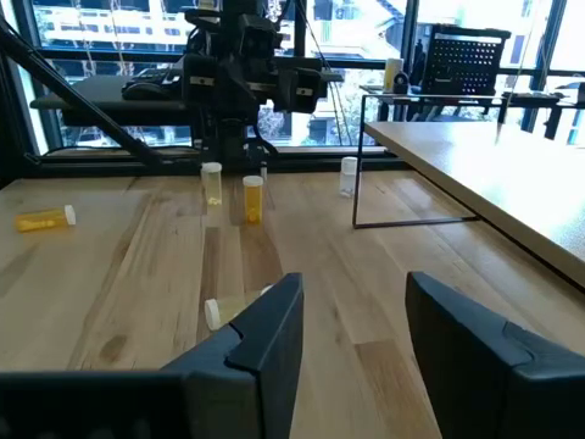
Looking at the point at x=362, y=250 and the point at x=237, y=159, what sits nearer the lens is the point at x=362, y=250.
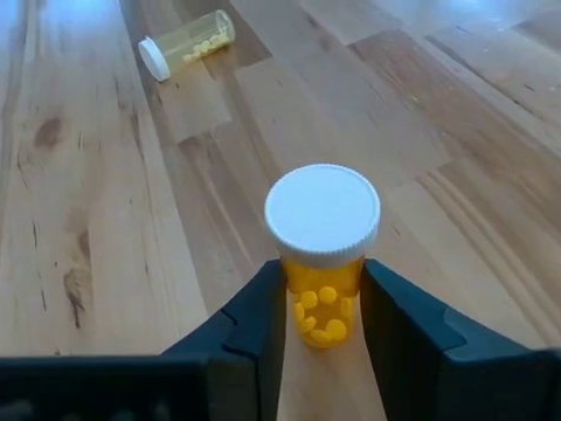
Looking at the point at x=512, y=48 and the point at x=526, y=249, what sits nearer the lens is the point at x=526, y=249.
